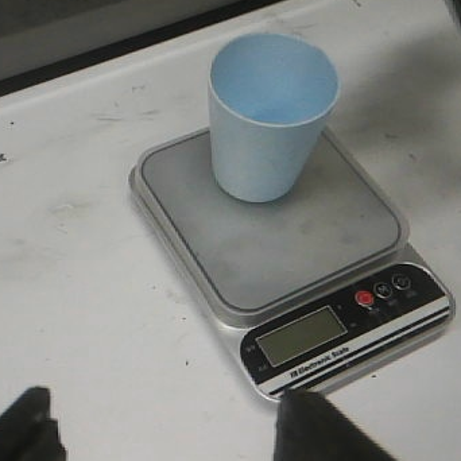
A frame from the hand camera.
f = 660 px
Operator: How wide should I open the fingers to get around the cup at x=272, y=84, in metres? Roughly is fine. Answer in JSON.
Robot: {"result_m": 0.07}
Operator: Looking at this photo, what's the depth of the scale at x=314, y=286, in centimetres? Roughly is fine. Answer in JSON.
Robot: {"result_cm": 41}
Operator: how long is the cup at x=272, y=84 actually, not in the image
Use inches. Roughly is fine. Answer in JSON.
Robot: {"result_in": 4}
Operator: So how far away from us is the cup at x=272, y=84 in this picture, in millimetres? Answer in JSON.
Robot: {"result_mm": 416}
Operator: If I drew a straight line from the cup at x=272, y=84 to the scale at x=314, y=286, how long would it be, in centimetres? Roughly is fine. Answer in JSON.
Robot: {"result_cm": 13}
